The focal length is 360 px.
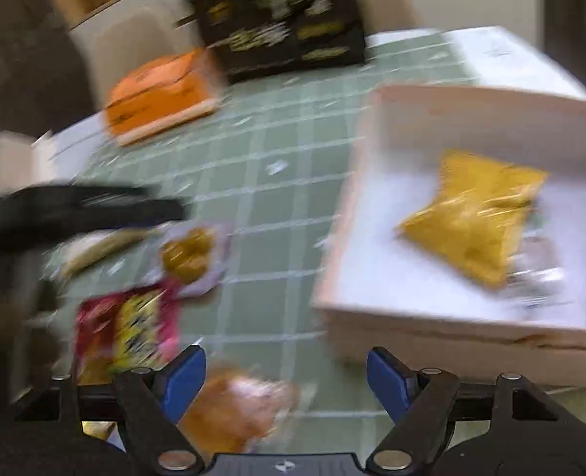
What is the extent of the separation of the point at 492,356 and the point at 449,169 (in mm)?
143

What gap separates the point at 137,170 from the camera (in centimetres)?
41.7

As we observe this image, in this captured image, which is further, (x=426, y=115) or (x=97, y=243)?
(x=97, y=243)

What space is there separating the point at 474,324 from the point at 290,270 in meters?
0.144

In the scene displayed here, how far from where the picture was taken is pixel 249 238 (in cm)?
29.0

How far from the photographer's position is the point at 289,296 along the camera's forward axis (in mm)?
246

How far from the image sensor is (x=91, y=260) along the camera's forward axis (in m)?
0.327

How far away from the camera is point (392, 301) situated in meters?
0.220

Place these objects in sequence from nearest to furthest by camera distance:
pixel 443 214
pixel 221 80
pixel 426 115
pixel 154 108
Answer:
pixel 443 214, pixel 426 115, pixel 154 108, pixel 221 80

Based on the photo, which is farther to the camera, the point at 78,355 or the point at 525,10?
the point at 525,10

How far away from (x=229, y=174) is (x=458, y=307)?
0.243 meters

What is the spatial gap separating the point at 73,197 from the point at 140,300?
0.383 feet

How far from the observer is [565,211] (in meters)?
0.221

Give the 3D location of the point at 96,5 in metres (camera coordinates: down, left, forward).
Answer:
(-0.954, 0.768, 1.086)

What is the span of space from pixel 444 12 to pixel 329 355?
47.14 inches

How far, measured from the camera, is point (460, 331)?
0.148 meters

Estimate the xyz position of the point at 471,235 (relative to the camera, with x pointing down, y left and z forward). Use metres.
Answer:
(-0.003, -0.113, 0.212)

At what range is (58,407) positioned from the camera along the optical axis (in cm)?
6.9

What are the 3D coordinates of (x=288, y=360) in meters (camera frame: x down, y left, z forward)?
(0.075, 0.003, 0.216)

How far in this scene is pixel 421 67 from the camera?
0.395 meters

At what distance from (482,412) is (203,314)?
0.213 meters

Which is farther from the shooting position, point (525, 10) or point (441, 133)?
point (525, 10)

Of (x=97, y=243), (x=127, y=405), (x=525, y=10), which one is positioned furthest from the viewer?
(x=525, y=10)
